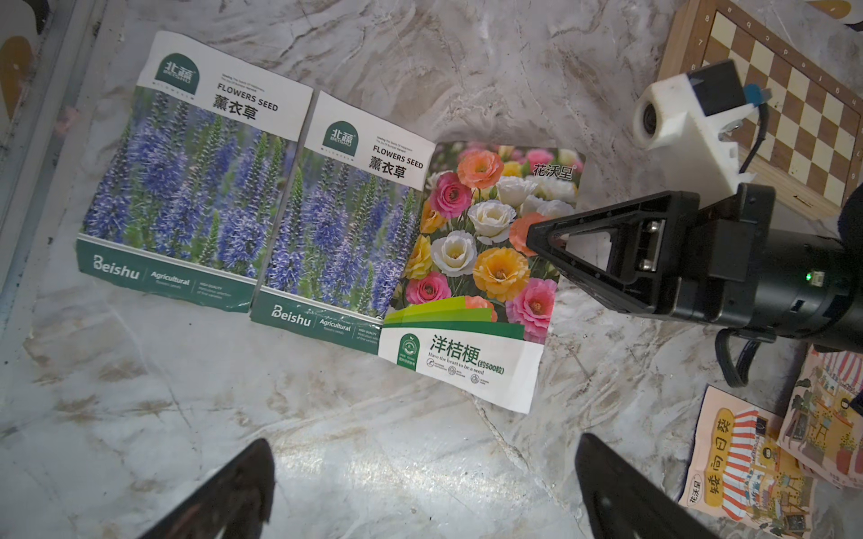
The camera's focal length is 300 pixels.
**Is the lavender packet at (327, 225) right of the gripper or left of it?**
Hmm, left.

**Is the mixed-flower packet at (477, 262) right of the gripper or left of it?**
Hmm, right.

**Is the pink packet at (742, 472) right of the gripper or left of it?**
Hmm, right.

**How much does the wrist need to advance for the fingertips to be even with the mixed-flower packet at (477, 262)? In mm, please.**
Roughly 142 mm ahead of the tips.

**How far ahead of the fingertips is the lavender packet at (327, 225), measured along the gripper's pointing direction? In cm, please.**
Still 16.6 cm.

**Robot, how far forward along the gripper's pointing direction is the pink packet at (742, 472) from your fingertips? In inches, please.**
Looks like 5.1 in.

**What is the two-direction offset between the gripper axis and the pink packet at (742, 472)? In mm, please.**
Go 320 mm to the right and 211 mm down.

